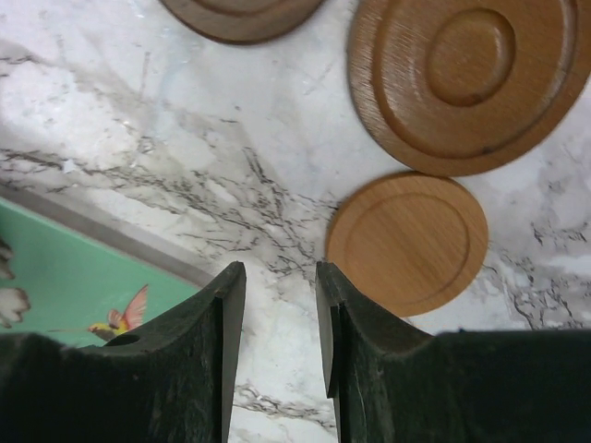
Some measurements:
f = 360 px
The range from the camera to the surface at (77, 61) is 169 mm.
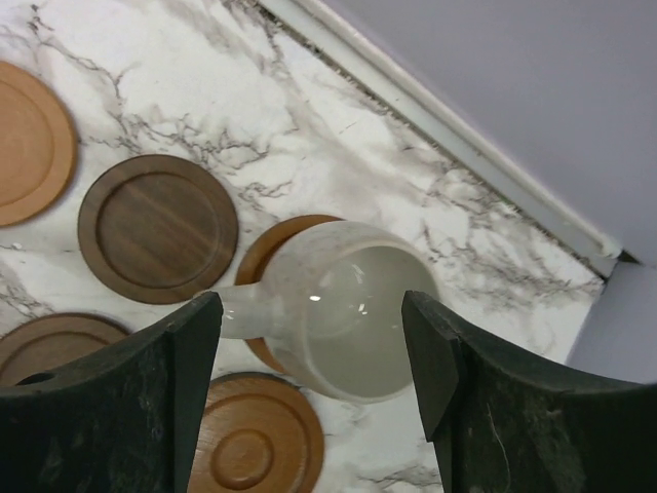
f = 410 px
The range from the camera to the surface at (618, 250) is 378 mm.
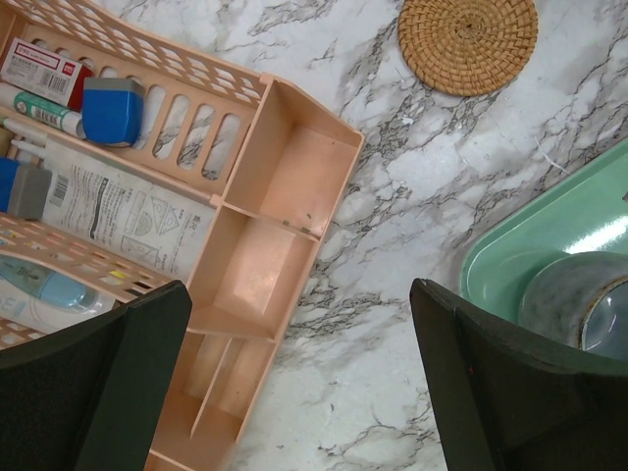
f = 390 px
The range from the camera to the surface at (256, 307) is 296 mm.
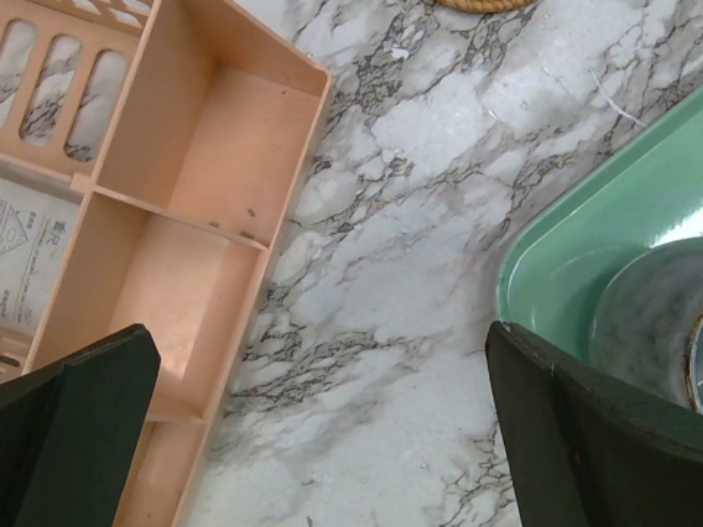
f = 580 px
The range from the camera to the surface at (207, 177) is 288 mm.
